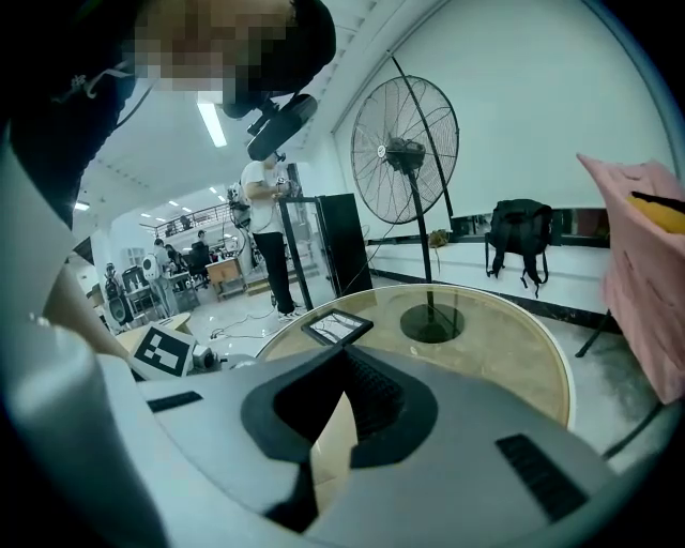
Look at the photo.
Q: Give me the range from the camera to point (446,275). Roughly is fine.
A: 128 centimeters.
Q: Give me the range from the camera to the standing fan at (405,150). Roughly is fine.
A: 72 centimeters.
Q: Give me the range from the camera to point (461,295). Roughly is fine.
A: 38 centimeters.
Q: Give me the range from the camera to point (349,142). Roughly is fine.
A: 245 centimeters.
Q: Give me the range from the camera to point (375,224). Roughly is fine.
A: 249 centimeters.
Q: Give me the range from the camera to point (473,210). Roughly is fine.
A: 112 centimeters.
